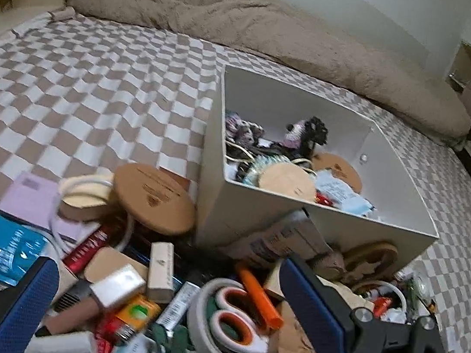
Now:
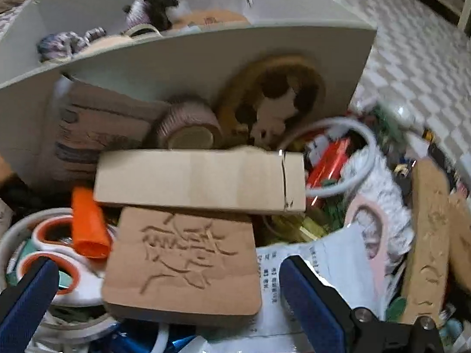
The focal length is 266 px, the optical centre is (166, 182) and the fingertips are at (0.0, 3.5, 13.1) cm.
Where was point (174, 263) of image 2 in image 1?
[308, 343]
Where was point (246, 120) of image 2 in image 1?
[349, 268]
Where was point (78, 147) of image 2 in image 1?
[271, 249]
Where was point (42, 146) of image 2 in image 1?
[249, 235]
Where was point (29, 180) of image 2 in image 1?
[200, 241]
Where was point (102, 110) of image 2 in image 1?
[304, 238]
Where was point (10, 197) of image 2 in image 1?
[176, 245]
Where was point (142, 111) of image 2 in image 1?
[318, 247]
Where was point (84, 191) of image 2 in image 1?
[252, 276]
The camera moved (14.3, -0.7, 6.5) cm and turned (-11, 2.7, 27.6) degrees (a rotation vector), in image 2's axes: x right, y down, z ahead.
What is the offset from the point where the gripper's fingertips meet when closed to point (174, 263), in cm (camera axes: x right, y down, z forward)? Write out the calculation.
Same point in image 1: (308, 343)
Lens distortion: too large to triangulate
Depth by eye ≈ 12.3 cm
Right of the camera ≈ 0.4 cm
Down from the camera ≈ 3.9 cm
From the fingertips = (right, down, depth) - fingertips = (0.4, 3.9, 12.3) - (0.0, 3.5, 13.1) = (0.4, 0.4, -0.8) cm
Between the fingers? yes
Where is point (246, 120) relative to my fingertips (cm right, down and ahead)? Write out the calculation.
Same point in image 1: (349, 268)
Lens distortion: too large to triangulate
Depth by eye ≈ 17.8 cm
Right of the camera ≈ 5.6 cm
Down from the camera ≈ -4.4 cm
From the fingertips = (right, down, depth) - fingertips = (5.6, -4.4, 17.8) - (0.0, 3.5, 13.1) = (5.6, -7.9, 4.7) cm
Between the fingers? no
